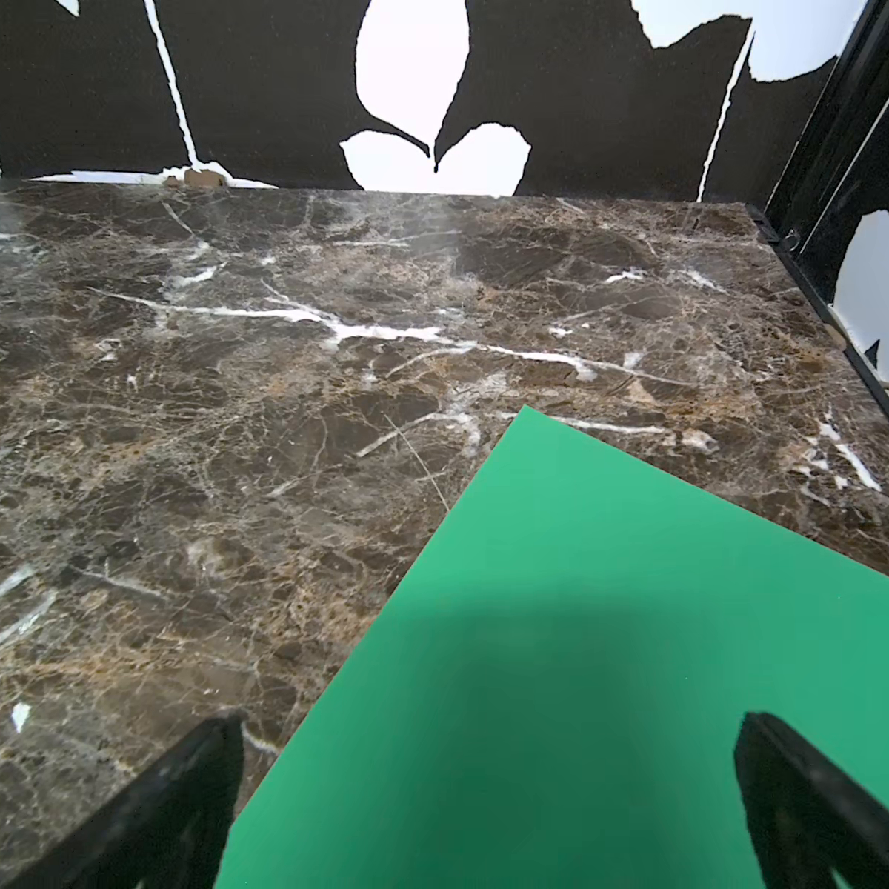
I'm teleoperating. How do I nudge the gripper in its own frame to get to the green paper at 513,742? 1.1 cm right, 5.7 cm down and 4.0 cm forward
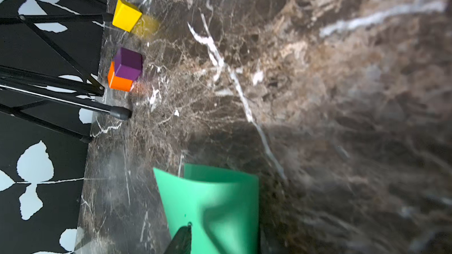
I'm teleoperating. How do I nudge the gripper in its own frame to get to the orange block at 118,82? 15.6 cm left, 1.0 cm up and 22.1 cm forward
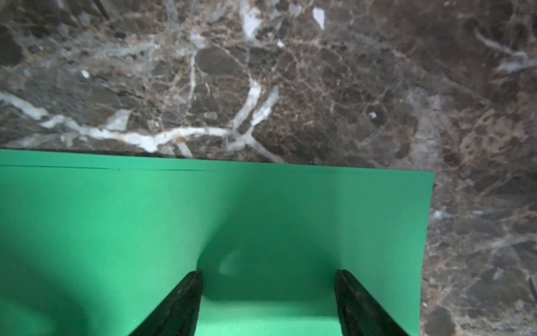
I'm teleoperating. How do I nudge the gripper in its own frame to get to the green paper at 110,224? 7.8 cm left, 2.4 cm up and 1.0 cm forward
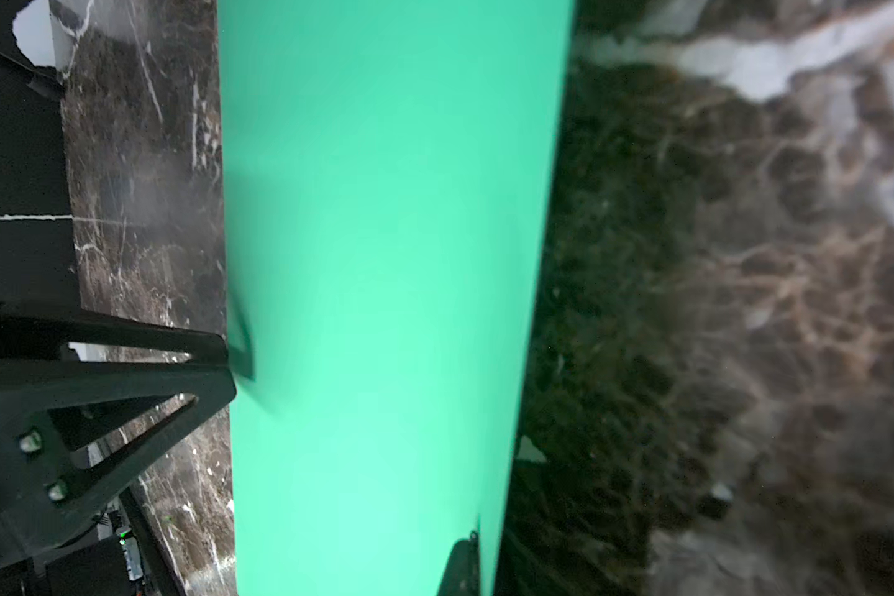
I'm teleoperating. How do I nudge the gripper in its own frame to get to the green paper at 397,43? 1.9 cm left, 9.8 cm up and 5.7 cm forward
